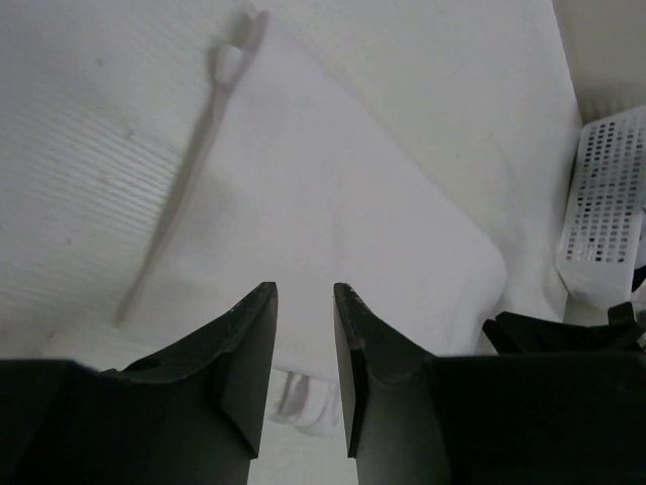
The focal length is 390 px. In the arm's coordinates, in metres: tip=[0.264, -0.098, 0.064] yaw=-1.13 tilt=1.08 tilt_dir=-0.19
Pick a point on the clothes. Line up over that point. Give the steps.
Clothes: pixel (333, 202)
Spot straight below the gripper: (222, 277)
Gap right in the image ≈ 0.078 m
Gap up in the image ≈ 0.035 m
Image right, in the arm's axes = (cos(yaw), sin(yaw)) = (cos(-1.13), sin(-1.13)) = (0.427, -0.904)
Image up, in the arm's axes = (-sin(yaw), cos(yaw)) = (0.904, 0.427)
Move = gap right × image right + gap up × image up = 0.078 × (0.427, -0.904) + 0.035 × (0.904, 0.427) = (0.065, -0.056) m
New position = tip + move = (0.264, -0.098) + (0.065, -0.056) = (0.329, -0.154) m
Length of the move = √(0.065² + (-0.056)²) = 0.086 m
Lined up to begin with (within 0.02 m)? 0.086 ≥ 0.02, so no
